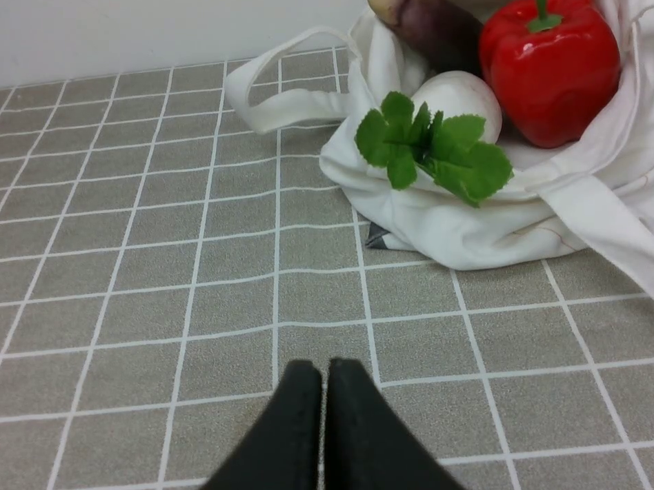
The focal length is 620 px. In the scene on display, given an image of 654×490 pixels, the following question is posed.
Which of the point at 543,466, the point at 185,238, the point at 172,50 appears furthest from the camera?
the point at 172,50

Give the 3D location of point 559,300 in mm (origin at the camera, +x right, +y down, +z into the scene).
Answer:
(116, 28, 315)

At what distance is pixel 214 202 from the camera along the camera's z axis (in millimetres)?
404

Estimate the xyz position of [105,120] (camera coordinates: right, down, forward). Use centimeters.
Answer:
(-17.9, -10.0, 50.0)

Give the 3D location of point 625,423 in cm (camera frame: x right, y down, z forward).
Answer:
(12.3, 7.4, 26.1)

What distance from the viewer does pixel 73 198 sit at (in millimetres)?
421

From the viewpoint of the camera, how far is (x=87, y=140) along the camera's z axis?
0.48 meters

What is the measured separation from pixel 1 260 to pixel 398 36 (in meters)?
0.28

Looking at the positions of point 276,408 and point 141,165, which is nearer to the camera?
point 276,408

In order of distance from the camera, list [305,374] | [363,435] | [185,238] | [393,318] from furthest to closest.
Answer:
[185,238] → [393,318] → [305,374] → [363,435]

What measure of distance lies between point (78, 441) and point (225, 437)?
0.07m

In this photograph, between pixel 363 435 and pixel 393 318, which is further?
pixel 393 318

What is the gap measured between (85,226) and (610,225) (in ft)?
1.00

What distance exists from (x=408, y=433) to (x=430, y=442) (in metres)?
0.19

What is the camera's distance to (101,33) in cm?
54.1

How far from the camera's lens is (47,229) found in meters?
0.40

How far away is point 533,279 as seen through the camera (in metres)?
0.33

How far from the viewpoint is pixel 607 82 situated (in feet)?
1.20

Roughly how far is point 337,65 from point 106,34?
0.20 meters

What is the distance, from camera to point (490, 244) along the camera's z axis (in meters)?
0.32

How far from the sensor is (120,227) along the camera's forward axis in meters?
0.39

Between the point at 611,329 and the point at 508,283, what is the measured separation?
0.05 m

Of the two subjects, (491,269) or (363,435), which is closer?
(363,435)
